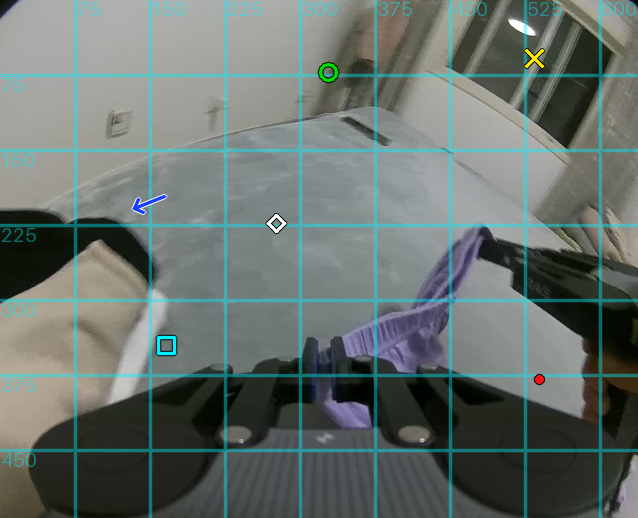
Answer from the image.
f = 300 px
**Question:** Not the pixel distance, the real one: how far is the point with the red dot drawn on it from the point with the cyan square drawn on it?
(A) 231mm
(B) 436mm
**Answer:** B

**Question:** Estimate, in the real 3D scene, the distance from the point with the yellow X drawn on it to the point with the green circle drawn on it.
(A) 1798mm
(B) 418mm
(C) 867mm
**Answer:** A

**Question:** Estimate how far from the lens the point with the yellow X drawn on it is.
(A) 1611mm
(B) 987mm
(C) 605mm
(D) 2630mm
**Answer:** A

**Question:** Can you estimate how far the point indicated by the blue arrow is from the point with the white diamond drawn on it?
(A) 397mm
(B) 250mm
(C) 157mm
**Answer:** C

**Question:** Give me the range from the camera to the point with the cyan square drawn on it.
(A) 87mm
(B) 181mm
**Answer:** B

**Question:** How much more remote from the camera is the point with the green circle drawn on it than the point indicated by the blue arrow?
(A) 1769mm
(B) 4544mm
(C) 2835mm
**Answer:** A

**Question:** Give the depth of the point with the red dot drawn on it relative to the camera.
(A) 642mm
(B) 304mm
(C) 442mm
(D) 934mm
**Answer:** B

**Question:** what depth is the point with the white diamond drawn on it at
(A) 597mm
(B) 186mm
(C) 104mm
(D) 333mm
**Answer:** D

